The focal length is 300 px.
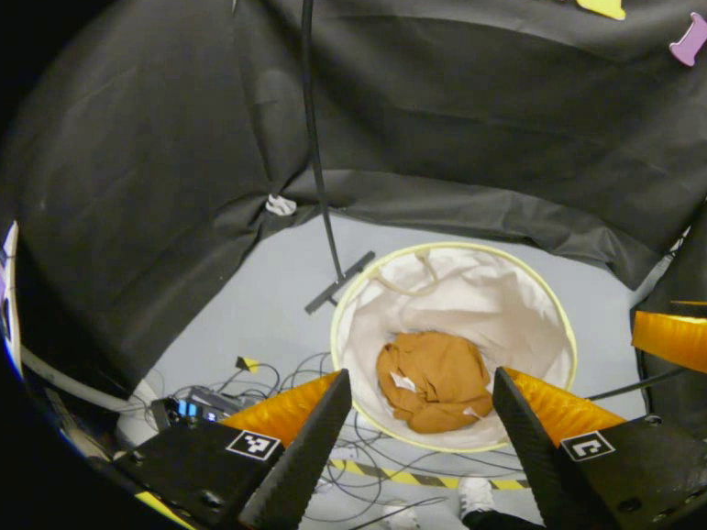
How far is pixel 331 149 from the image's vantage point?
0.970 m

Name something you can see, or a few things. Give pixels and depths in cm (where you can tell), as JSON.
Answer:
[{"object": "floor", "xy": [273, 300], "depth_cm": 106.3}, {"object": "clothes", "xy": [434, 380]}, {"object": "laundry hamper", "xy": [454, 280]}]

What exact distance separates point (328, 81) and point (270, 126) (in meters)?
0.268

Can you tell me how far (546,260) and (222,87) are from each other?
130.6 centimetres

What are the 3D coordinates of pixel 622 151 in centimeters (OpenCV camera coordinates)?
(73.6, -37.3, 51.7)

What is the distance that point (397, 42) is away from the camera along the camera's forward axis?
1.790ft

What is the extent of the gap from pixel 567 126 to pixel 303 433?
35.10 inches

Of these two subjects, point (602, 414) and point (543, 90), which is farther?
point (543, 90)

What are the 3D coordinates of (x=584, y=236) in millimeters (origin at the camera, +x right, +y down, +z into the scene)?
(804, -110, 809)

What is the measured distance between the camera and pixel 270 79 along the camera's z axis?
74.4cm

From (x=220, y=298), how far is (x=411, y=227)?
0.836 meters

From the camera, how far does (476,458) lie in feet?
1.772

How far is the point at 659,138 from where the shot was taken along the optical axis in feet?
1.321

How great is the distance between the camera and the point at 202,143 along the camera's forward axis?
0.779m

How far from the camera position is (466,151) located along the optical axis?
2.597ft

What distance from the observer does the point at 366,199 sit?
1.150 m

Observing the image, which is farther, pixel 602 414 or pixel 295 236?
pixel 295 236

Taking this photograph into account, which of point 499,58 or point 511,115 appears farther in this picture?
point 511,115
